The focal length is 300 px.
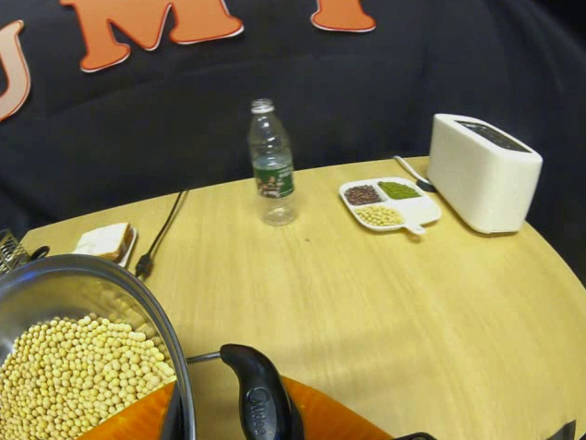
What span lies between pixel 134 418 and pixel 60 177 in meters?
0.709

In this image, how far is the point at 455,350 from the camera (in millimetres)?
254

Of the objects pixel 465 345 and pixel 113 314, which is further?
pixel 465 345

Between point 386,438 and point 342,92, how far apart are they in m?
0.685

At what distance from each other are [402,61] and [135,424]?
0.806 meters

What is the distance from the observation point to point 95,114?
48.8 centimetres

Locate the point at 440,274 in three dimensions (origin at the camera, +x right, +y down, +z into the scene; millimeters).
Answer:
(200, 72, 353)

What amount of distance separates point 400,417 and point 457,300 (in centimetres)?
17.2

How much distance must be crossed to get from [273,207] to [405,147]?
18.66 inches

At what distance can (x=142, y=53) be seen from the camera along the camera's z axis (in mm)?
446

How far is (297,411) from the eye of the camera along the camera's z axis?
0.093 metres

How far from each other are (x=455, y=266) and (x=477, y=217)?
0.099m

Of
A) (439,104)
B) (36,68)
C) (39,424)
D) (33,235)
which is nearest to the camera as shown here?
(39,424)

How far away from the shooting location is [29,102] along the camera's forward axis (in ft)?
1.334

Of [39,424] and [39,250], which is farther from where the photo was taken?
[39,250]

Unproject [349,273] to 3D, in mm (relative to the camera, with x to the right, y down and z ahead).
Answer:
(74, 75, 372)

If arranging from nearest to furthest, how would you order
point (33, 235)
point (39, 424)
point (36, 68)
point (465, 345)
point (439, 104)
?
point (39, 424), point (465, 345), point (36, 68), point (33, 235), point (439, 104)

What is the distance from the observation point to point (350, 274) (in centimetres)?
37.0

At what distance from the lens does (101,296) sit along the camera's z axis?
0.169 m

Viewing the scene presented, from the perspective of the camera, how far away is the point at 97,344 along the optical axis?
0.161 meters

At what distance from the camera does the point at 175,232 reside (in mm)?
479

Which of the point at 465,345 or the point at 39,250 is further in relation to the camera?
the point at 39,250

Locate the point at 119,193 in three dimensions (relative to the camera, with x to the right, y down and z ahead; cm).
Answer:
(-40.6, -8.2, 61.7)
